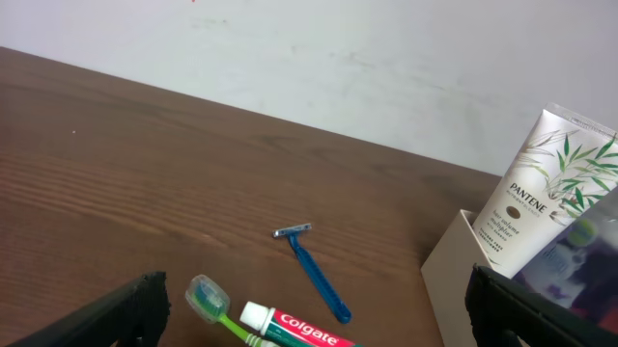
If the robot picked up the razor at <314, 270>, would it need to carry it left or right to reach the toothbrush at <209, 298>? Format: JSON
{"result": "left"}
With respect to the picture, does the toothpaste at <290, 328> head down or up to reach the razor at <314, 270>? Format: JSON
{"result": "up"}
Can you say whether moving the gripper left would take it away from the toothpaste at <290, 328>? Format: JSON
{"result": false}
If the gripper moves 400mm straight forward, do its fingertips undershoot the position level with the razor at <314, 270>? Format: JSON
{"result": false}
